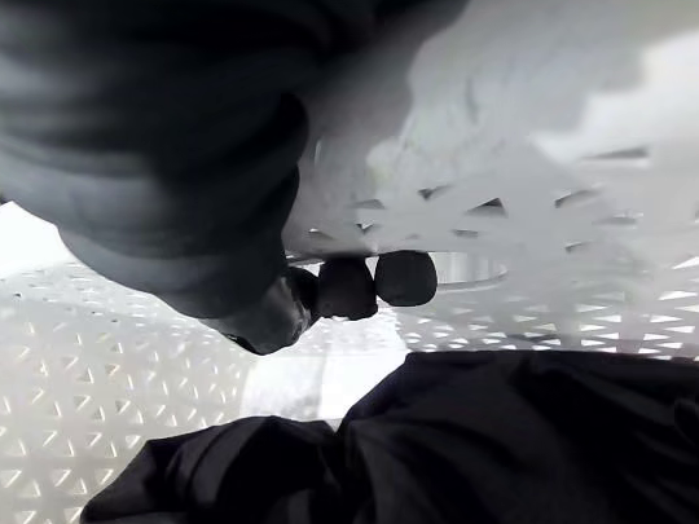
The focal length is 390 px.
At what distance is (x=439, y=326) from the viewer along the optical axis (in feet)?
0.541

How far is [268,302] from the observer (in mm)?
92

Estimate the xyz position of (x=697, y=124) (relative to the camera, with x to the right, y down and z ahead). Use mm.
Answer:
(52, -21, 59)

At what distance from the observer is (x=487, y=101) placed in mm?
63

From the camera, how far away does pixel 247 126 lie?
0.195 feet

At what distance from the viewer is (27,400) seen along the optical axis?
0.577 ft

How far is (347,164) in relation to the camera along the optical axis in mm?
79

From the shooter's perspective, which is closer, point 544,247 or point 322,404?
point 544,247

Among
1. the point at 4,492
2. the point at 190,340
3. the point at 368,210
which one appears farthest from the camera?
the point at 190,340

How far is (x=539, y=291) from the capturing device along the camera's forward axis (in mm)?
122

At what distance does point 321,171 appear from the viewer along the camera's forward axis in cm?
8.1

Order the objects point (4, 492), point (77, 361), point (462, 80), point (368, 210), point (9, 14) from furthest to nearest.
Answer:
point (77, 361), point (4, 492), point (368, 210), point (462, 80), point (9, 14)

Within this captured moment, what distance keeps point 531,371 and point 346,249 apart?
108mm

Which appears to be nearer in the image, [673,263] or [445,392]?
[673,263]

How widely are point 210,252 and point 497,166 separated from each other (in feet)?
0.186

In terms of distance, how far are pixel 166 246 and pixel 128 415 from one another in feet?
0.615

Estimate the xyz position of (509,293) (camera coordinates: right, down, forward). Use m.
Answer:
(0.052, 0.010, 0.125)

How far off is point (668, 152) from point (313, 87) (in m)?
0.059

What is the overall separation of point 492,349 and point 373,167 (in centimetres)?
12.7

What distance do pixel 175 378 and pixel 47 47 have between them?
230 mm

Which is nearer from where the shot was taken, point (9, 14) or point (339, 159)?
point (9, 14)

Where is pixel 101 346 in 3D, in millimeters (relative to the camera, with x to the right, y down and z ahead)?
(-130, 44, 203)

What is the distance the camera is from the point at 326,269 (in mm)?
110
